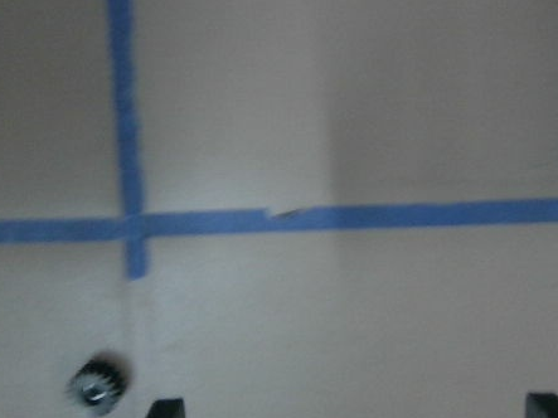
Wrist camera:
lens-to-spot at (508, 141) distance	22.5 centimetres
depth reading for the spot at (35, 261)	24.9 centimetres
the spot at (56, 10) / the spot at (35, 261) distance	10.1 centimetres
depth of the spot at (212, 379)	25.6 centimetres
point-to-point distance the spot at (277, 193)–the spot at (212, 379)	8.7 centimetres
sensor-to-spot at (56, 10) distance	22.6 centimetres
